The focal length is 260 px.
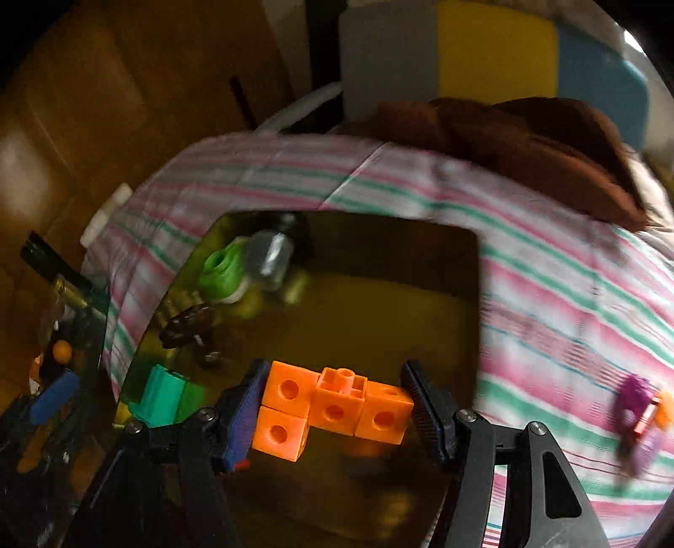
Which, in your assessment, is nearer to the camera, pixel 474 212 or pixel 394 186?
pixel 474 212

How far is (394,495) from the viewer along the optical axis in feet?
0.472

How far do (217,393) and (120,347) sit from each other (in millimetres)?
202

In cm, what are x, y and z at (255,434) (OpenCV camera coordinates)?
(-3.3, 5.8, 9.2)

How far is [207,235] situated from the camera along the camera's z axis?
256 millimetres

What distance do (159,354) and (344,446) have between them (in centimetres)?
19.9

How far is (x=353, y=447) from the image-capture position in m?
0.171

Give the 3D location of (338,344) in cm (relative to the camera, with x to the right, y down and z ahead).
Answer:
(0.2, 4.2, 21.7)

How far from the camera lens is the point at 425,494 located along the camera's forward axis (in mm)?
137

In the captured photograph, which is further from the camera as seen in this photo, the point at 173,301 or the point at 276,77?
the point at 276,77

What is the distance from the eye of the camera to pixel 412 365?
0.108 metres

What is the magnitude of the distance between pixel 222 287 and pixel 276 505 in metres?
0.202

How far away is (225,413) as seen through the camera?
74mm

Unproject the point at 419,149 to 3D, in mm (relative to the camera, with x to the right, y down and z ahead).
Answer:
(133, -230, 347)

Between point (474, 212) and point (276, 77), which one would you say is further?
point (276, 77)

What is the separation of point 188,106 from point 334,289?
1062 millimetres

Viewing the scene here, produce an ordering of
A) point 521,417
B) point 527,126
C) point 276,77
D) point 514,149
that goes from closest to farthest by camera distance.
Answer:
1. point 521,417
2. point 514,149
3. point 527,126
4. point 276,77

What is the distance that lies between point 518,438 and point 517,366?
0.454 ft

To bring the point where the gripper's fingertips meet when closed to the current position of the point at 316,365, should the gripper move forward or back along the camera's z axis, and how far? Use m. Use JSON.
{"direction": "forward", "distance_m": 0.082}

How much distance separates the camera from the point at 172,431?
65mm

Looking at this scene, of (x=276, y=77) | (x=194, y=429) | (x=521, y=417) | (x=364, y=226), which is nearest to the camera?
(x=194, y=429)

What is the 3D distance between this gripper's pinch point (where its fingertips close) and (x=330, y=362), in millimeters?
83

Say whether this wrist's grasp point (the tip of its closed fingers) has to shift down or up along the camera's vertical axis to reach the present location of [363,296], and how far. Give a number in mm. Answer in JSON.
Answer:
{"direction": "up", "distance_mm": 35}

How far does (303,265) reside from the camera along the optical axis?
268 mm

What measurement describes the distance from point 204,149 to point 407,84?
2.224 feet

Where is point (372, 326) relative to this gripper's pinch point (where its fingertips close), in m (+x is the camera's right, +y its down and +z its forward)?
(0.031, -0.009, 0.089)

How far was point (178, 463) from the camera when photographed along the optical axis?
5.1cm
